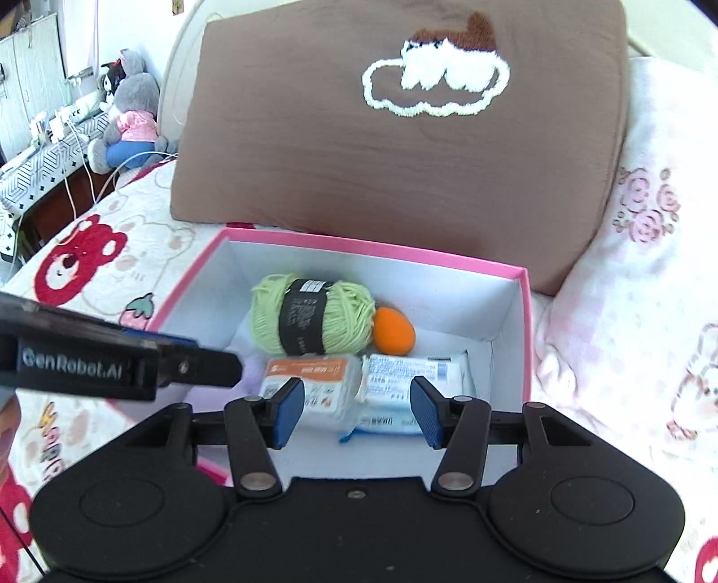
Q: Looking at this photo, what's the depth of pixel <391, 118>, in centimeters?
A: Pixel <391, 118> sits about 29.3 cm away.
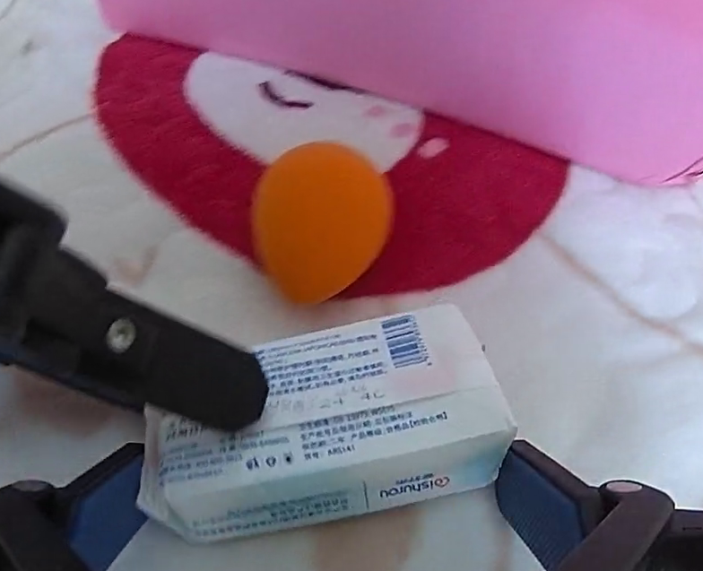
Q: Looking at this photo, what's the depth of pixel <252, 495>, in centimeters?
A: Pixel <252, 495> sits about 12.5 cm away.
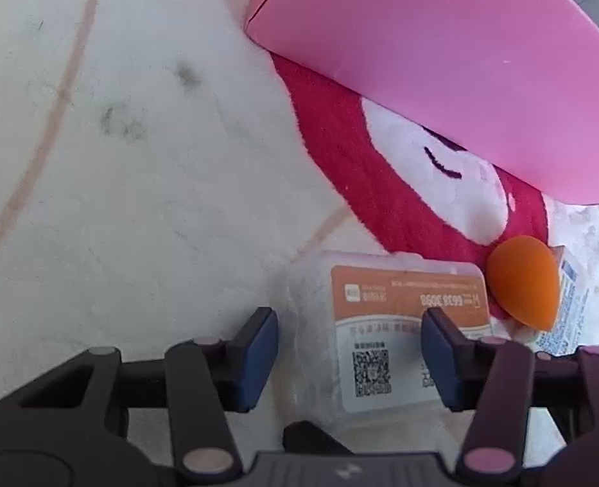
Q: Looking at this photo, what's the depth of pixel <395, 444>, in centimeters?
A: Pixel <395, 444> sits about 17.4 cm away.
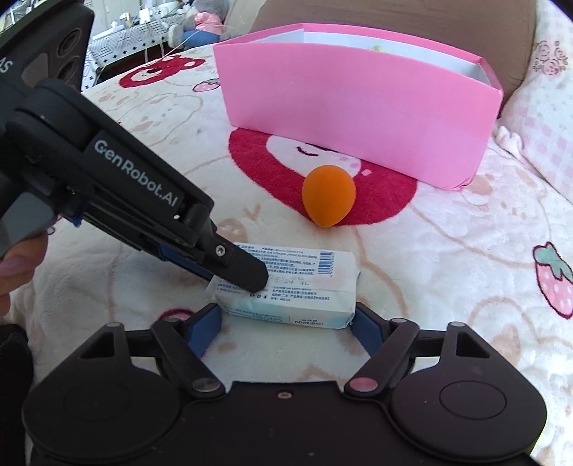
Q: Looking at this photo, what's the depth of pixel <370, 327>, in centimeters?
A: Pixel <370, 327> sits about 11.1 cm away.
